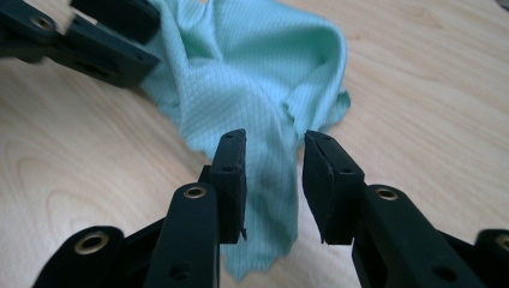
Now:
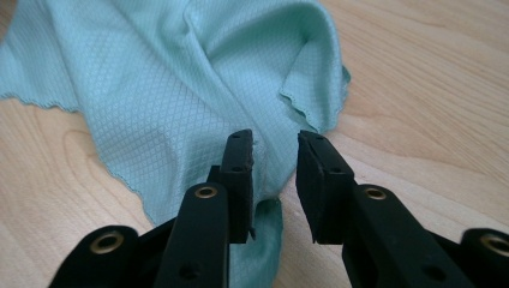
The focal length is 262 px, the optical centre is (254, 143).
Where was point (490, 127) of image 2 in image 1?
[486, 191]
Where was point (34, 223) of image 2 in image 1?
out of view
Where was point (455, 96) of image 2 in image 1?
[450, 156]
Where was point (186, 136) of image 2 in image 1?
hidden
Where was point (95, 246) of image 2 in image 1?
on the gripper
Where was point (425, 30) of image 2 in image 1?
[418, 84]
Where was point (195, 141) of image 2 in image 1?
hidden
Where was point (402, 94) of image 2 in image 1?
[397, 153]
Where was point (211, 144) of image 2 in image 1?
hidden
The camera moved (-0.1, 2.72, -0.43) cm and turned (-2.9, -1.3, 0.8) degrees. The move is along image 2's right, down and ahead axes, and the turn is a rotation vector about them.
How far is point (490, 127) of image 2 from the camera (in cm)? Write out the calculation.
Same point in image 1: (486, 191)
Lens distortion: small
With the camera's turn undone = (486, 191) rotated by (2.9, 1.3, -0.8) degrees = (496, 175)
Shift in y = 175 - 127 = 48 px
Pixels from centre = 175 - 143 = 32 px
Depth = (focal length * move down - pixels from centre * move ahead) / shift = (262 * 2.72 - 32 * (-0.43)) / 48 = (712.64 - (-13.76)) / 48 = 726.4 / 48 = 15.1 cm
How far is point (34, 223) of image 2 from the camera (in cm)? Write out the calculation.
Same point in image 1: out of view, so can't triangulate
Depth by eye ~ 12.3 cm
